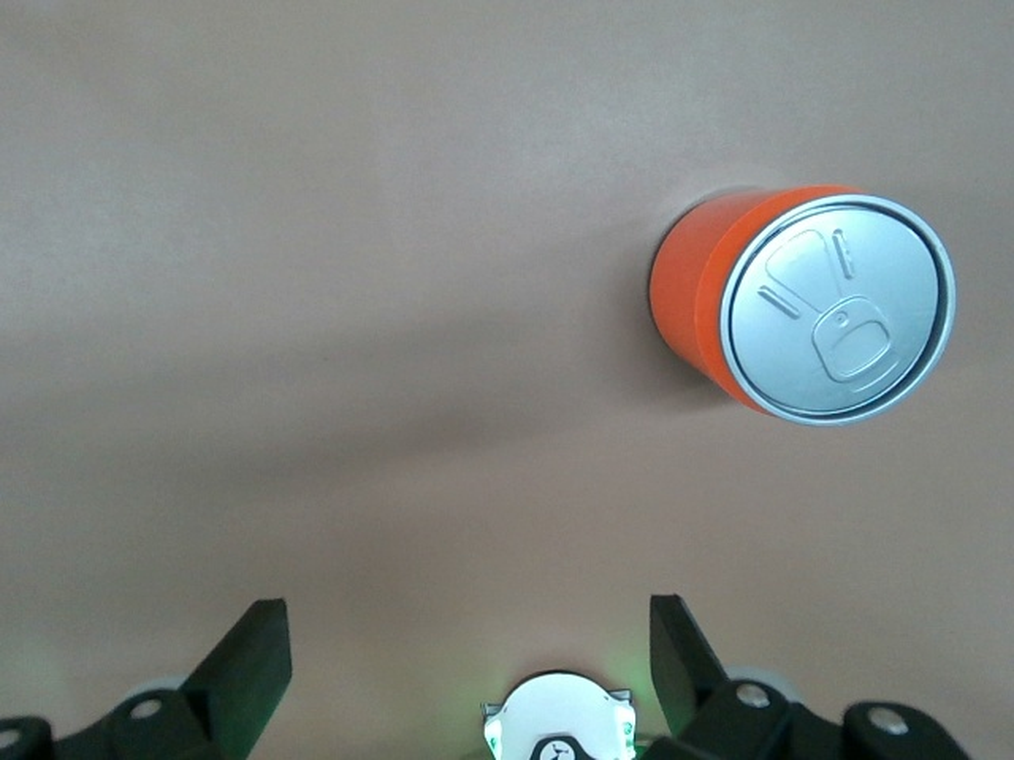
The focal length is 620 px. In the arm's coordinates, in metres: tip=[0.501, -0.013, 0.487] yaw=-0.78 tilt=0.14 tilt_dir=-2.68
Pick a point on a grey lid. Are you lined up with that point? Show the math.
Grey lid: pixel (840, 296)
Going straight down, the gripper lands at: (516, 323)
Gap right in the picture ~ 0.231 m
Gap up in the picture ~ 0.048 m
Picture right, in the arm's axes = (cos(yaw), sin(yaw)) = (cos(-0.78), sin(-0.78)) = (0.711, -0.703)
Picture up, in the arm's axes = (-sin(yaw), cos(yaw)) = (0.703, 0.711)
Move = gap right * picture right + gap up * picture up = 0.231 * (0.711, -0.703) + 0.048 * (0.703, 0.711) = (0.198, -0.128) m
Target = tip + move = (0.501, -0.013) + (0.198, -0.128) = (0.699, -0.141) m
Distance to move = sqrt(0.198**2 + (-0.128)**2) = 0.236 m
Lined up (within 0.02 m)? 0.236 >= 0.02, so no
